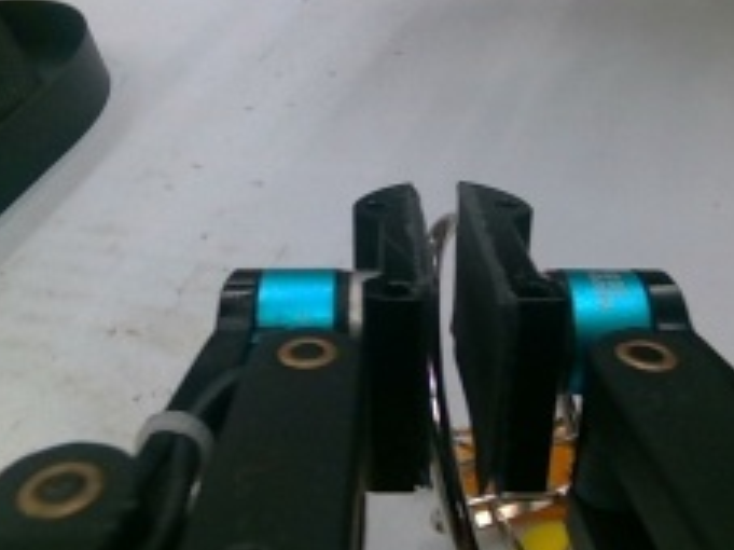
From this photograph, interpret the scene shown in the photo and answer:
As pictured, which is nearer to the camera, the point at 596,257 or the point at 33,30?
the point at 596,257

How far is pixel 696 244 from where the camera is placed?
217 millimetres

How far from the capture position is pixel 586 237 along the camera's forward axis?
0.743 feet

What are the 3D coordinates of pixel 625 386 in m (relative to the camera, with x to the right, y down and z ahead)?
(0.025, 0.011, 0.069)

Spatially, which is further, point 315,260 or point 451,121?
point 451,121

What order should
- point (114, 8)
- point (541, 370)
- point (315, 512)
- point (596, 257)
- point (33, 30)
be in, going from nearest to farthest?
1. point (315, 512)
2. point (541, 370)
3. point (596, 257)
4. point (33, 30)
5. point (114, 8)

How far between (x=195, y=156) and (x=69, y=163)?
0.060m

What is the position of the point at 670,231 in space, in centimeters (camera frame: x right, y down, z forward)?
(9.7, -1.4, 22.2)

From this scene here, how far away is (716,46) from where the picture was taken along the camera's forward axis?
0.948ft

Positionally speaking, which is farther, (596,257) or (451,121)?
(451,121)

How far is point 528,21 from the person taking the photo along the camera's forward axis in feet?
1.078

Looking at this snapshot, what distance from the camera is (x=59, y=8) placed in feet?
1.166

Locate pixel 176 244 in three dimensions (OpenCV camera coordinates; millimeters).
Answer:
(-70, -11, 256)

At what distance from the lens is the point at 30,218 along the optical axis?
283 millimetres

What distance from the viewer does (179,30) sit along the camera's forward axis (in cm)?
38.2

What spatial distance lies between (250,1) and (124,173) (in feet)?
0.511

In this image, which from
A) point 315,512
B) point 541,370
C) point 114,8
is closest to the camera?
point 315,512

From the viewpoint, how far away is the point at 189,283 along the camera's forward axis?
24.2 cm

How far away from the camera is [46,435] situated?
20.7cm

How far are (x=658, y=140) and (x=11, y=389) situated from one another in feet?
0.775

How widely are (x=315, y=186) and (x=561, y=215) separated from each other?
0.092 m

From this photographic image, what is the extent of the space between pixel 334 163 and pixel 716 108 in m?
0.147

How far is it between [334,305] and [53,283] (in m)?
0.197
